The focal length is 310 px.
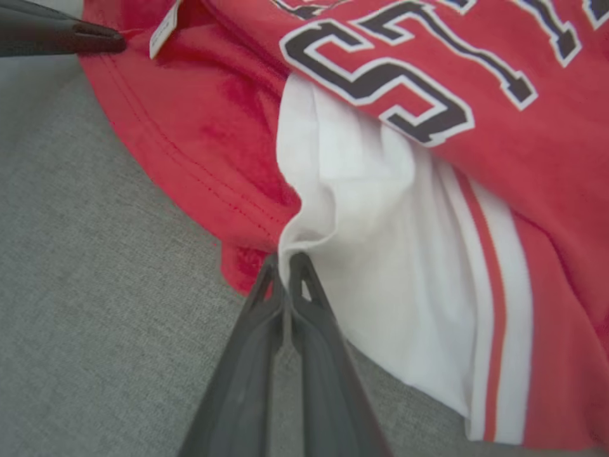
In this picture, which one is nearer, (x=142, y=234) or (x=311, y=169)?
(x=311, y=169)

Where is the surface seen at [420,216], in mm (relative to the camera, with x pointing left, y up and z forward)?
(-38, 4, 105)

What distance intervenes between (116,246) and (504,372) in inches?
5.96

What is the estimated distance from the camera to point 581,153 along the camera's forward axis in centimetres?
9.4

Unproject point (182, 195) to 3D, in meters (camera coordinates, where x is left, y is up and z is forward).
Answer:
(0.052, 0.014, 0.131)

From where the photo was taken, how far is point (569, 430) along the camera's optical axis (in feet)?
0.322

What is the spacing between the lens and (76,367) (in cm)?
11.7

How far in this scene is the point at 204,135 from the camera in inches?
5.36

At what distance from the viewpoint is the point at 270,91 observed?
0.133m

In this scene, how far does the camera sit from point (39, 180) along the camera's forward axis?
0.143 meters

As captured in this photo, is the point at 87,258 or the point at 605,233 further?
the point at 87,258

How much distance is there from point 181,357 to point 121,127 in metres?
0.109

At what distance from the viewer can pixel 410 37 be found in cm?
10.3

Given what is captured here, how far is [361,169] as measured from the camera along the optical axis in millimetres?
102

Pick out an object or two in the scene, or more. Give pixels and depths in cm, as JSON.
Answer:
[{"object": "garment", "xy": [557, 177], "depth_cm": 9.3}]

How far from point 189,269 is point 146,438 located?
2.45 inches

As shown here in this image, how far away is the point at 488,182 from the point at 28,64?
0.820 ft

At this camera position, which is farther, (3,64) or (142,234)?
(3,64)
